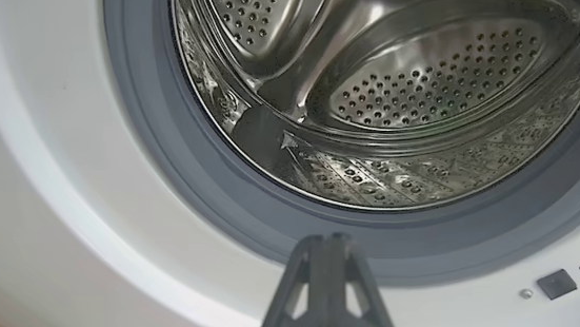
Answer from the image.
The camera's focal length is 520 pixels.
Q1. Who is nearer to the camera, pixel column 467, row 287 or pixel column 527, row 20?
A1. The nearer one is pixel column 467, row 287.

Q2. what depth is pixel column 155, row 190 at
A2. 39.1 centimeters or so.

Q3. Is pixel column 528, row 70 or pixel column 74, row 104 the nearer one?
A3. Pixel column 74, row 104 is nearer the lens.

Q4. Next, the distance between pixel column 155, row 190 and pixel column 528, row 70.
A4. Approximately 52.9 centimeters.

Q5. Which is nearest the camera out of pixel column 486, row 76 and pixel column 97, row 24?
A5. Pixel column 97, row 24 is closest.

